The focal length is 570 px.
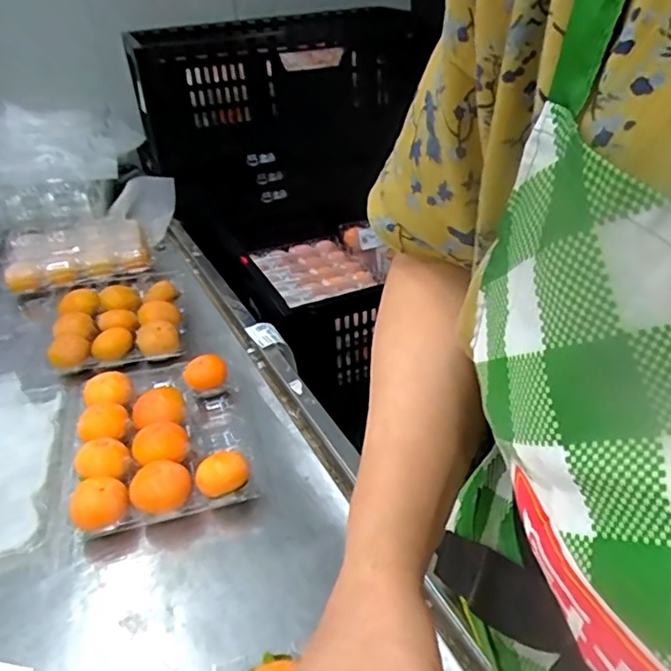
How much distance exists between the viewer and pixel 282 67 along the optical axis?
3.362 ft

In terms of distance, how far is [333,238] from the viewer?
118.3 centimetres

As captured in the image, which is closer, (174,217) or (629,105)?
(629,105)

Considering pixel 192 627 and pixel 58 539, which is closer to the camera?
pixel 192 627

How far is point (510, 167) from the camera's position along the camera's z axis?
237mm

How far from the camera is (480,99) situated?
23.0cm

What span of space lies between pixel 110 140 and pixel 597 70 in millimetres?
1128

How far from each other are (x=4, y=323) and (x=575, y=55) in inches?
34.89

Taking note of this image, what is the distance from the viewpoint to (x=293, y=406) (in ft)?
2.079

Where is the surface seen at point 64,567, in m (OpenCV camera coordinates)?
(-0.222, 0.189, 0.468)

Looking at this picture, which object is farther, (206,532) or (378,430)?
(206,532)

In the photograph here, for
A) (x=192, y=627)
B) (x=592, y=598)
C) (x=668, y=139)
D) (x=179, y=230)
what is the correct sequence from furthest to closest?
(x=179, y=230) → (x=192, y=627) → (x=592, y=598) → (x=668, y=139)

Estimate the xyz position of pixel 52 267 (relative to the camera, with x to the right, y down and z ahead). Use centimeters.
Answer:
(-42.7, -10.3, 86.4)

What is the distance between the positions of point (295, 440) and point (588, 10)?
0.480 m

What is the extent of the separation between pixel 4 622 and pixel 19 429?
21.7 centimetres

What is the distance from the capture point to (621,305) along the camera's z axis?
16.2 centimetres

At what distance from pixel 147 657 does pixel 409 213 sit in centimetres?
35.5

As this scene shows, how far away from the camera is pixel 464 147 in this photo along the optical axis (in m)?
0.257

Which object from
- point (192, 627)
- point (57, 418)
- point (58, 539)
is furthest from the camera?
point (57, 418)

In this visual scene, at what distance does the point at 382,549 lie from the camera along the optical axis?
0.799ft

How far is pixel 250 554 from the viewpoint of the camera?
1.570ft

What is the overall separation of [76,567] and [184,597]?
0.098 m

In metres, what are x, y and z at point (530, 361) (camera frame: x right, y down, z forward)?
(0.066, 0.009, 0.194)
